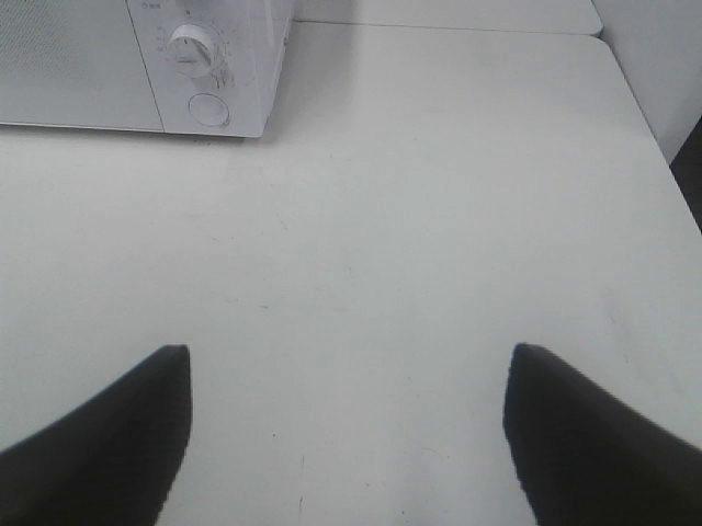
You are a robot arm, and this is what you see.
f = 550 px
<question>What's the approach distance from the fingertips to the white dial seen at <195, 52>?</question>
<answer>0.357 m</answer>
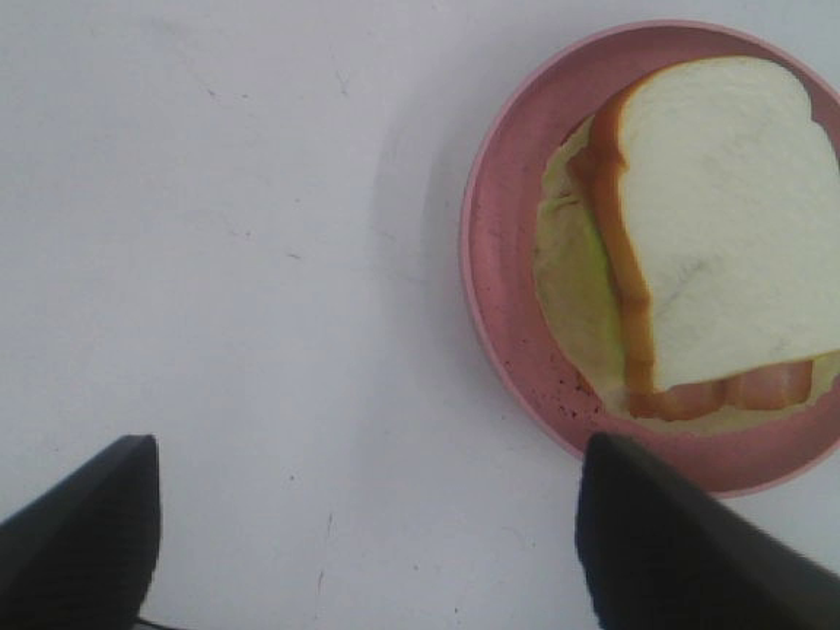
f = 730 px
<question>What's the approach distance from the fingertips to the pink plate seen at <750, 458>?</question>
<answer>0.178 m</answer>
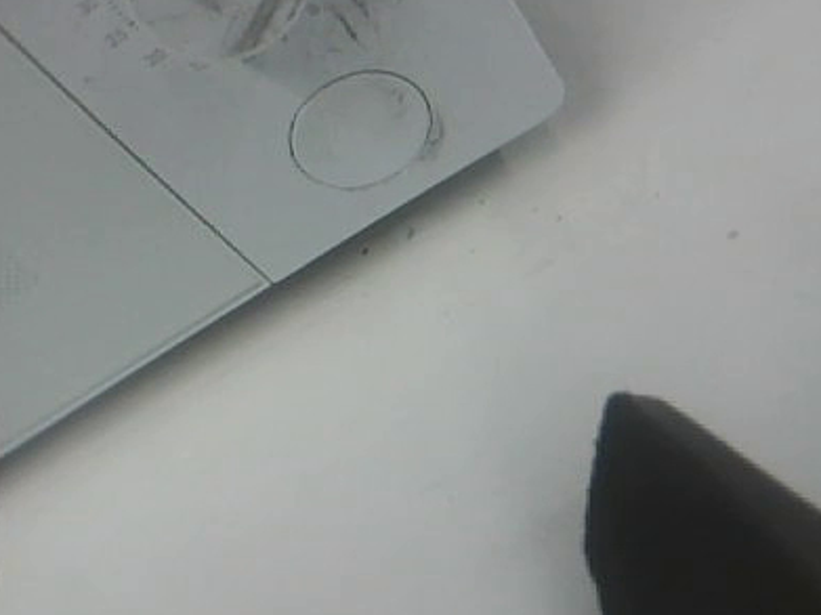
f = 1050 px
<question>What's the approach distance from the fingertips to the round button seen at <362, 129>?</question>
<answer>0.144 m</answer>
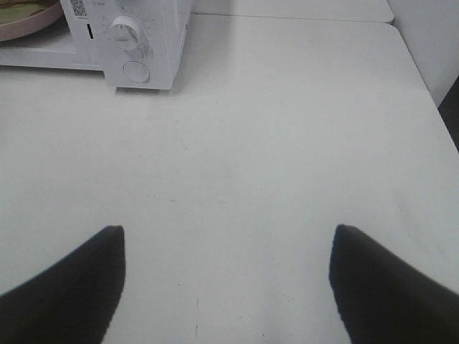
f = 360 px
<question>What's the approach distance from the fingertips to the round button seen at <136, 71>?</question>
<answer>0.405 m</answer>
